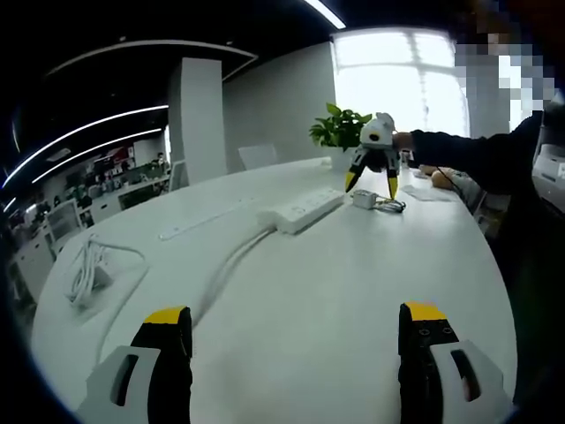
1. Between the surface at (x=188, y=140) and the surface at (x=279, y=237), which is nearer the lens?
The surface at (x=279, y=237).
2. I'd like to know how much farther the surface at (x=203, y=111) is than the surface at (x=332, y=200) from where the camera is.
Approx. 2.04 m.
3. Let me know the depth of the surface at (x=329, y=75).
Approx. 1.82 m.
